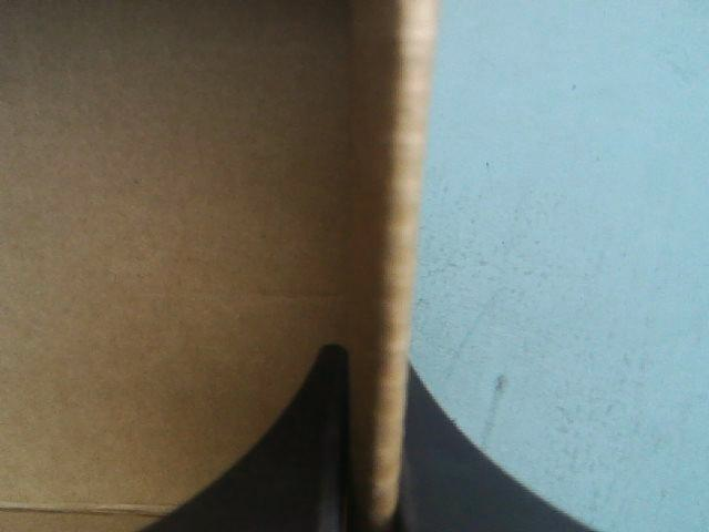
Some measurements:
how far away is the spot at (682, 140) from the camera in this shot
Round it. approx. 38 cm
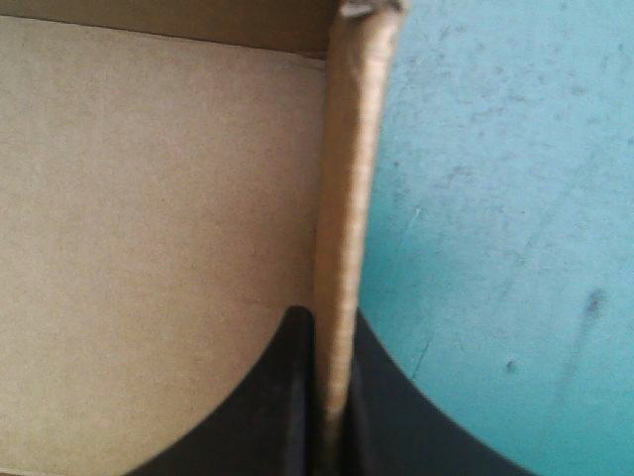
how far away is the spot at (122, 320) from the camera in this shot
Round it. approx. 17 cm
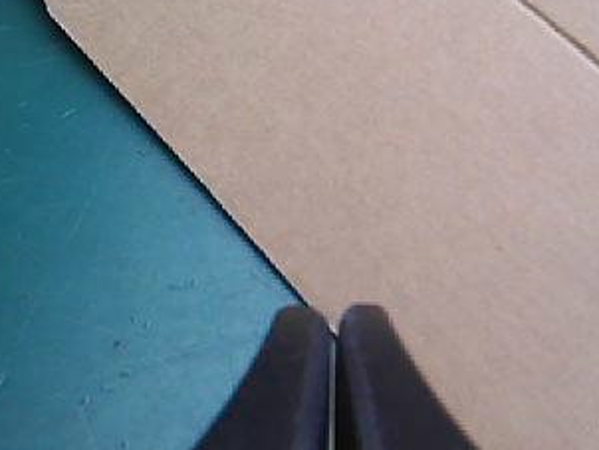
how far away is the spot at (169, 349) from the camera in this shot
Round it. approx. 25 cm
